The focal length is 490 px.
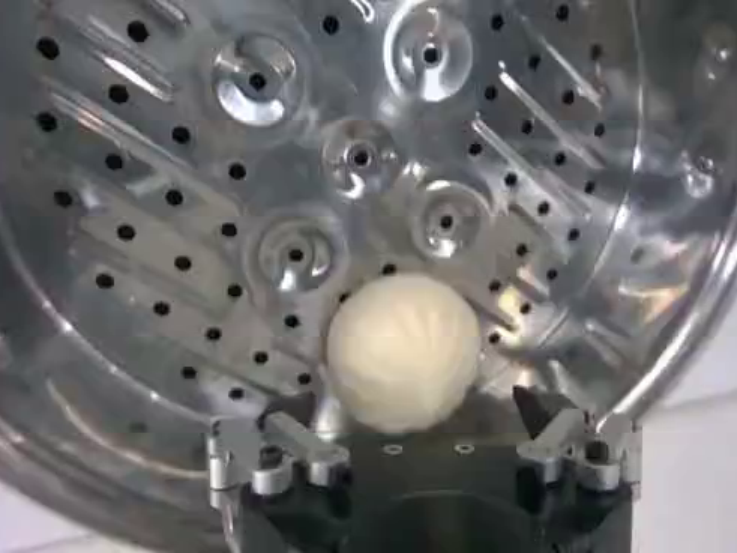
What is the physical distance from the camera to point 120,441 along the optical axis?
187 millimetres

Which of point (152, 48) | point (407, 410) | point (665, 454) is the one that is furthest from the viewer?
point (665, 454)

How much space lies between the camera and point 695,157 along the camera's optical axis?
0.205m

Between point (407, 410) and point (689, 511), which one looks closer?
point (407, 410)

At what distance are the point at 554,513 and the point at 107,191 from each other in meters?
0.191

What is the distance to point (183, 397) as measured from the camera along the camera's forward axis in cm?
23.1

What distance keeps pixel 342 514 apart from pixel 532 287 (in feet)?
0.573

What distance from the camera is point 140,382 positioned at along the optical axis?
225 millimetres

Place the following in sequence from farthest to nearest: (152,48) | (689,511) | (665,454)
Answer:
(665,454)
(689,511)
(152,48)

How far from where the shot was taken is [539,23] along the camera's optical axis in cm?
21.1

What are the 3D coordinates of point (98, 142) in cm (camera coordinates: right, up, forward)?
(-10.2, 5.1, 19.1)

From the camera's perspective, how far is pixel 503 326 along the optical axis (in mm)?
256

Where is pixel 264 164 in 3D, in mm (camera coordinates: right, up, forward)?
(-43, 46, 205)

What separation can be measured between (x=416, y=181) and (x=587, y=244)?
0.103 m

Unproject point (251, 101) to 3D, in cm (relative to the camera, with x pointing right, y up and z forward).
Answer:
(-4.6, 6.9, 19.7)

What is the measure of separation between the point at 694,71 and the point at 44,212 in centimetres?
26.8

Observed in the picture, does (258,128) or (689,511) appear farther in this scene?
(689,511)

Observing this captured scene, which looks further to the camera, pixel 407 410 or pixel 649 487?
pixel 649 487

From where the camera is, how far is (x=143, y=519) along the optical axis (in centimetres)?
16.6

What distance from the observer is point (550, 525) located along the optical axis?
0.359 ft

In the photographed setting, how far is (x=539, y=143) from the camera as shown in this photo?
230 millimetres

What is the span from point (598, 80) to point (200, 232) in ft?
0.638

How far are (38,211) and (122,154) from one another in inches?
1.52
